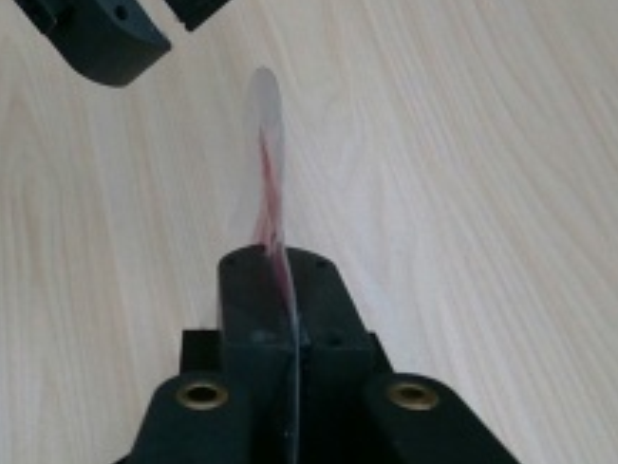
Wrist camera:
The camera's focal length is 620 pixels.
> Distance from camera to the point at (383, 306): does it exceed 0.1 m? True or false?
True.
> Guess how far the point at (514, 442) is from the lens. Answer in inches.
Roughly 12.0 in from the viewpoint.
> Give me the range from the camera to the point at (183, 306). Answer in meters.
About 0.294 m from the camera.
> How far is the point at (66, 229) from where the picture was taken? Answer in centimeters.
29.7 cm or so.
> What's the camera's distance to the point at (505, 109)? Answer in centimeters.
Somewhere near 39.4 cm.
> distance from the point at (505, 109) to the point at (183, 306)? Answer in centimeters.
I'd say 23.0 cm.
